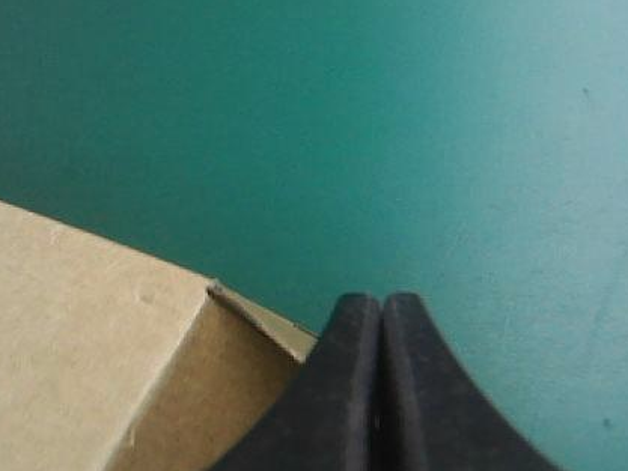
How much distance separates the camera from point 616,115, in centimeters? 39.2 centimeters.
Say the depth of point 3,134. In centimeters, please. 55.4 centimeters.
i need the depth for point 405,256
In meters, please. 0.414 meters.
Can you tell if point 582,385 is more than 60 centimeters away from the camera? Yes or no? No.
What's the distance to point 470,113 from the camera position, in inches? 16.7 inches.
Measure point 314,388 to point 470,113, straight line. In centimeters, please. 35.7 centimeters.
